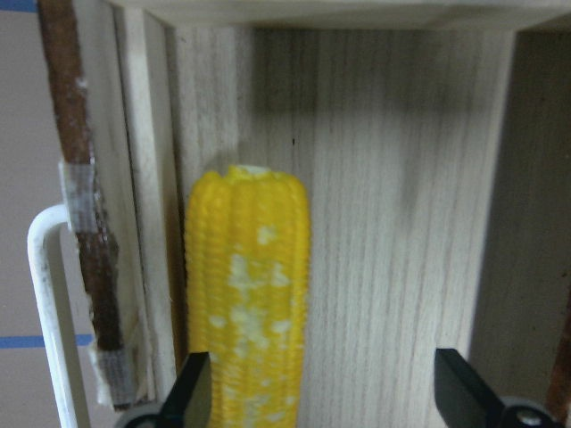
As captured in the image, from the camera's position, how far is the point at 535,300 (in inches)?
8.42

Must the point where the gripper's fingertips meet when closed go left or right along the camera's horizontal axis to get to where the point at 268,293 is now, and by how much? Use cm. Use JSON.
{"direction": "left", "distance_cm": 2.0}

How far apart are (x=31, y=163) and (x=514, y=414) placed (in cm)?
30.5

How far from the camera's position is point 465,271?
21.7cm

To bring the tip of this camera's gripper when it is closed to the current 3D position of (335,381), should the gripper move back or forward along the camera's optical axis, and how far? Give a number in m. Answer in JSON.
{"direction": "forward", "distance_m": 0.066}

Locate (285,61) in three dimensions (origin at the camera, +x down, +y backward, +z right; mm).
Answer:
(-66, -179, -1)

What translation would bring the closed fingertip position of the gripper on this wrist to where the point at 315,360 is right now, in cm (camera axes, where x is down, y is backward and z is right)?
(2.0, -6.1, 0.2)

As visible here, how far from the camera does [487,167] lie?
0.20 metres

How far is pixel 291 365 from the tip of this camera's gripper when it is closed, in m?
0.02

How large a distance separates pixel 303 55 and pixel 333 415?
0.19 m

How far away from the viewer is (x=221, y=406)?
169 millimetres

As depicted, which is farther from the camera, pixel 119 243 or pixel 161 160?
pixel 161 160

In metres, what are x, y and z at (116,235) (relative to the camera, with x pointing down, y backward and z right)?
(0.006, -0.128, -0.053)

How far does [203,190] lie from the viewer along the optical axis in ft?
0.51

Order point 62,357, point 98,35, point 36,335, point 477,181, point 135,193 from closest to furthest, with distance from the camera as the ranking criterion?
point 98,35, point 135,193, point 62,357, point 477,181, point 36,335

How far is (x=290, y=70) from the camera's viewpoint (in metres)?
0.18

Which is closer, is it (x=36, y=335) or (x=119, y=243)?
(x=119, y=243)

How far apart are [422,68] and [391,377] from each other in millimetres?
163

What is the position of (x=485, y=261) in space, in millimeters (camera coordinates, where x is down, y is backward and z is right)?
(24, -216, 103)

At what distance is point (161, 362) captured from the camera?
0.546 ft

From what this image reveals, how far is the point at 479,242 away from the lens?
21.3 centimetres

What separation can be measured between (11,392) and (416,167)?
0.34 metres

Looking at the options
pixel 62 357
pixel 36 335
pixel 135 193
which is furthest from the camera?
pixel 36 335

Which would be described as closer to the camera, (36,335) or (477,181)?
(477,181)

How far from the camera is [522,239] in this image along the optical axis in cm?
20.8

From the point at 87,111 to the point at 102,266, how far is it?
45mm
